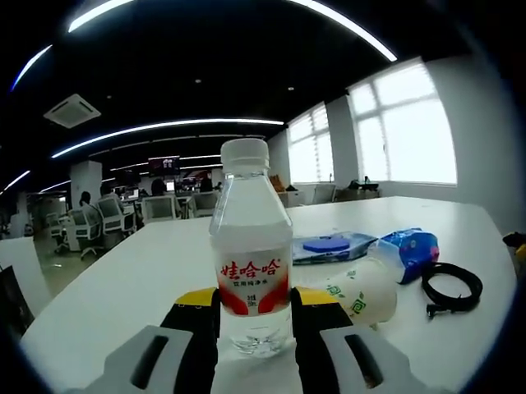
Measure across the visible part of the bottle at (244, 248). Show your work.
Physical size ≈ 4.4 cm
Edges: (212, 248), (291, 248)
Size in pixels = 291 - 212 = 79 px
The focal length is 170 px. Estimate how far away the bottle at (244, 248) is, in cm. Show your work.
Depth = focal length · physical size / size in pixels = 170 · 4.4 / 79 = 9.5 cm
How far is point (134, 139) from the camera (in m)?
3.444
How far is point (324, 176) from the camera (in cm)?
339.7
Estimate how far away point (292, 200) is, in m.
3.186
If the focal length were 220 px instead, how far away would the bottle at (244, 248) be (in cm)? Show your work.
Depth = focal length · physical size / size in pixels = 220 · 4.4 / 79 = 12.3 cm
